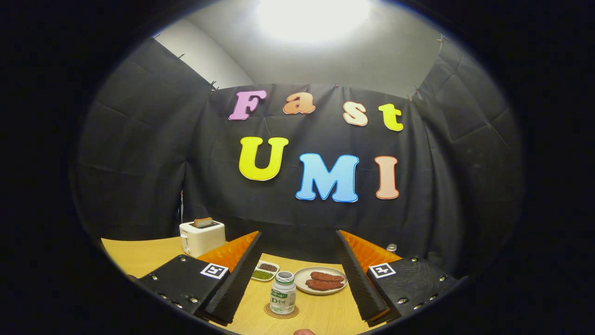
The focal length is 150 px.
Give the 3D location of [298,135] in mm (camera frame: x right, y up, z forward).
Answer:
(-5, 252, 844)

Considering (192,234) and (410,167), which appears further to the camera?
(410,167)

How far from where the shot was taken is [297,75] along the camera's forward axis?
67.85 inches

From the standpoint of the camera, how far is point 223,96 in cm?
100.0

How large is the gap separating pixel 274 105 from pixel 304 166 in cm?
52.6

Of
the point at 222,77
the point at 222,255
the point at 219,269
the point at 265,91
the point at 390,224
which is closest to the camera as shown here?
the point at 219,269

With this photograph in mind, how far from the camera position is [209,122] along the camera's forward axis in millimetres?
955

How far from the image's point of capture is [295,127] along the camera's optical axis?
856mm

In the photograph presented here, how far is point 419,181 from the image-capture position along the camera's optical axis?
0.685m

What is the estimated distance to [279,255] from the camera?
0.727 meters

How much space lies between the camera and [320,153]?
807 millimetres

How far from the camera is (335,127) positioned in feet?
2.712

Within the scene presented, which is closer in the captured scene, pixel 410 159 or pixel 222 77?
pixel 410 159

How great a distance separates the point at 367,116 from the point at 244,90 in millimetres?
933

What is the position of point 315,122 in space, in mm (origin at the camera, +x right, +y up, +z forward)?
(96, 348, 847)

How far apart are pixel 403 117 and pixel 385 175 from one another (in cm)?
50.9

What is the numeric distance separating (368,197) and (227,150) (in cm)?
89.0
